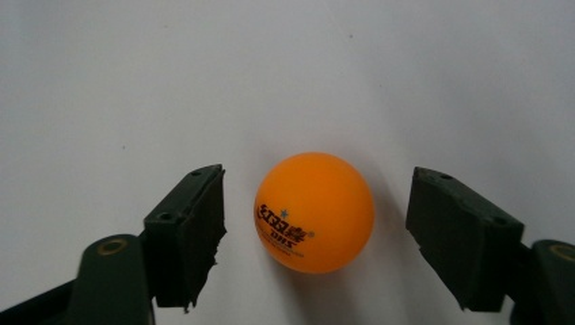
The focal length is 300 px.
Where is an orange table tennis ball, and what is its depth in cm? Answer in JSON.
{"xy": [313, 210], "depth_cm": 8.3}
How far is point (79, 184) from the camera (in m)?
0.149
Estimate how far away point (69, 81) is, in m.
0.171
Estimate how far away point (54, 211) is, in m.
0.148
